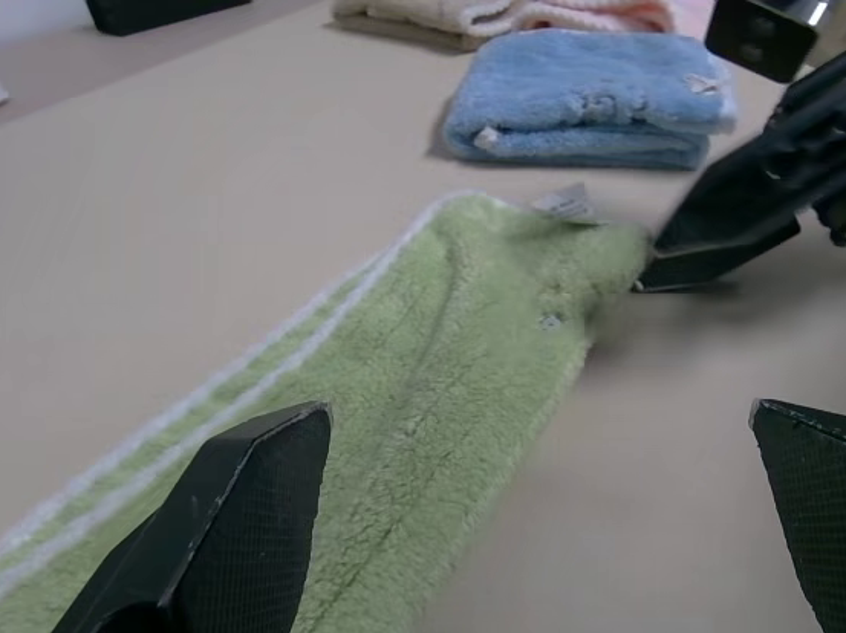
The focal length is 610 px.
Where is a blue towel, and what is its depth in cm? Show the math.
Pixel: (549, 98)
Edge pixels: (456, 93), (734, 103)
Apparent size = sqrt((734 - 456)^2 + (103 - 93)^2) = 278 px
True size: about 15.6 cm
Depth = focal length * true size / apparent size = 610 * 15.6 / 278 = 34.2 cm
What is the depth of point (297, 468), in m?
0.09
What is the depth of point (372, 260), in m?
0.27
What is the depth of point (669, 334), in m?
0.23
